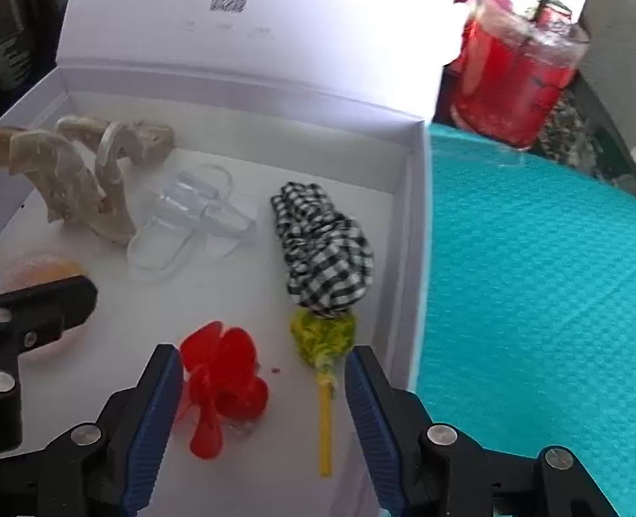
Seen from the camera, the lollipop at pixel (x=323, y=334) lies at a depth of 15.4 cm.
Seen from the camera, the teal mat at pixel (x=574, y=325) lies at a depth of 19.3 cm.
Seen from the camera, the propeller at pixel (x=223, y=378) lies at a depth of 13.2 cm.
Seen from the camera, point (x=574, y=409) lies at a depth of 16.7 cm.
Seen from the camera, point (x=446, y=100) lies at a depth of 29.3 cm.
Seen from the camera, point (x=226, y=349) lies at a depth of 13.2 cm.
